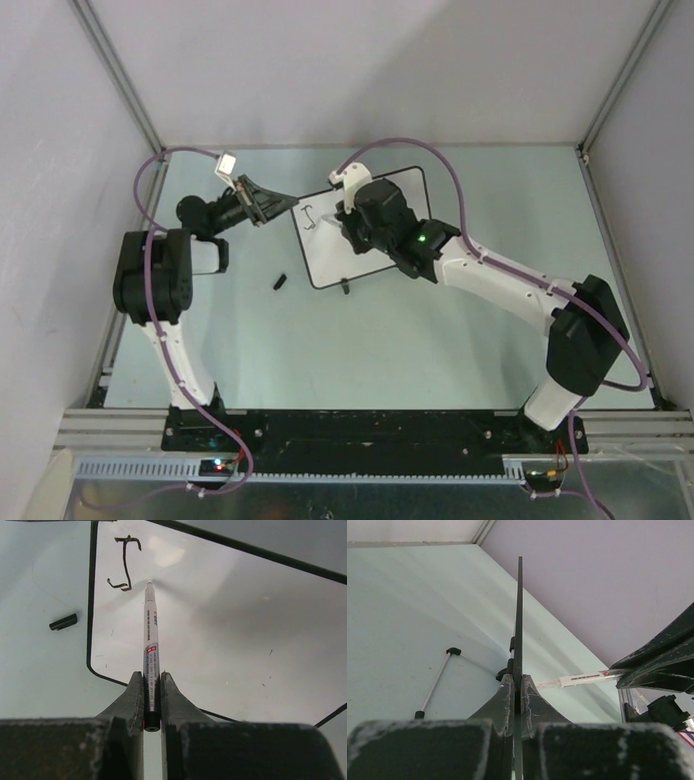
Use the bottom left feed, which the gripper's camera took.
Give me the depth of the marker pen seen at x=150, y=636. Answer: 0.160 meters
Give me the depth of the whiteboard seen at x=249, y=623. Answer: 0.225 meters
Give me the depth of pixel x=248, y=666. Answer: 0.257 meters
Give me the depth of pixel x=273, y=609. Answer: 0.212 meters
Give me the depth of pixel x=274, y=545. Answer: 0.392 meters
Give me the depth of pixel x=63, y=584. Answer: 0.350 meters
